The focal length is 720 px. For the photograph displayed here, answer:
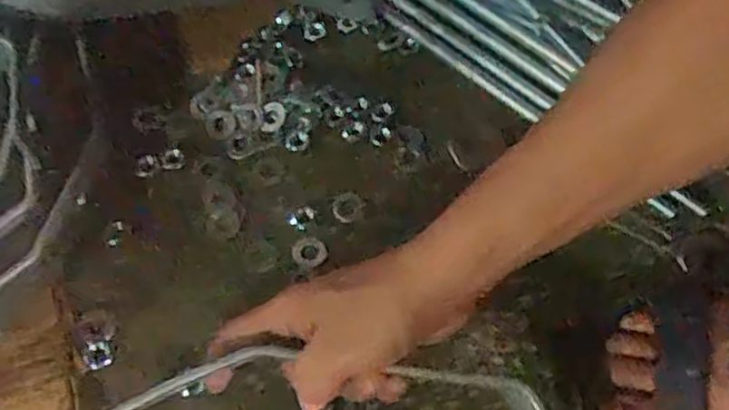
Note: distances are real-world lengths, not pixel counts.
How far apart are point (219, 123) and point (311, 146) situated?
0.078 meters

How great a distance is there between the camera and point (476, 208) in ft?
1.268

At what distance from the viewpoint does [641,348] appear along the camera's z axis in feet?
1.581

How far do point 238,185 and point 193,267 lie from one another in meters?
0.073

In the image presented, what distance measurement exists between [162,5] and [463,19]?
252 mm

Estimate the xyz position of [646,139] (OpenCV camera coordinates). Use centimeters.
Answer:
(14.2, -3.3, 36.2)

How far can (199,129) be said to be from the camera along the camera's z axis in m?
0.581

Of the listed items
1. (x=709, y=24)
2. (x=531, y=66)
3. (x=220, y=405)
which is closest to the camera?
(x=709, y=24)

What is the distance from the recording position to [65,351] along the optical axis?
0.482 metres

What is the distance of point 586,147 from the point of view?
0.369 meters

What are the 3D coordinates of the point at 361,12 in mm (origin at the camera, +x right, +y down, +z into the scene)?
(-3, -170, 637)

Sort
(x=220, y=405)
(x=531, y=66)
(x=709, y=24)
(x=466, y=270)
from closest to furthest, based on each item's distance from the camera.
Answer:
(x=709, y=24), (x=466, y=270), (x=220, y=405), (x=531, y=66)

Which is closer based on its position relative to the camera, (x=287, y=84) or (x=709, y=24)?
(x=709, y=24)

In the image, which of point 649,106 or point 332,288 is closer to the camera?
point 649,106

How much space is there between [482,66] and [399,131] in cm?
9.1

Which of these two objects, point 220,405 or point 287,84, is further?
point 287,84

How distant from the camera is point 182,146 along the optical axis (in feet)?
1.874

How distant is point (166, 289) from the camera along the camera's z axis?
519mm

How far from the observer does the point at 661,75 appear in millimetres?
354

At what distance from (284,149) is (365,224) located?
9.0 centimetres

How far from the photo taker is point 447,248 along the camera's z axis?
0.384 metres

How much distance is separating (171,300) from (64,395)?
0.305 ft

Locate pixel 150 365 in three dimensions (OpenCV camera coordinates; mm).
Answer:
(-146, 109, 492)
